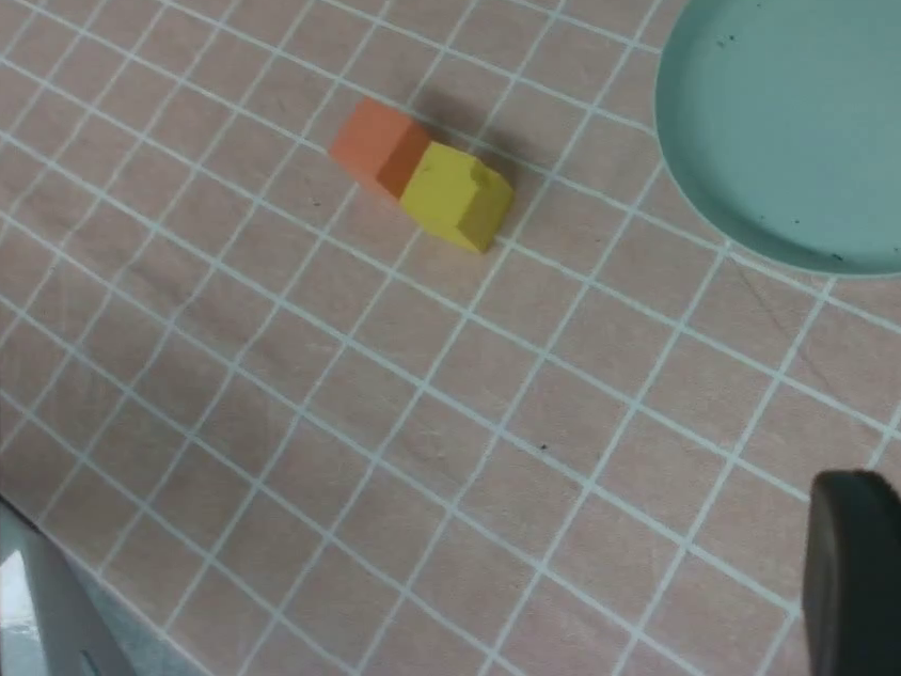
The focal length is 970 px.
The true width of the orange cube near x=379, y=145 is 43 mm.
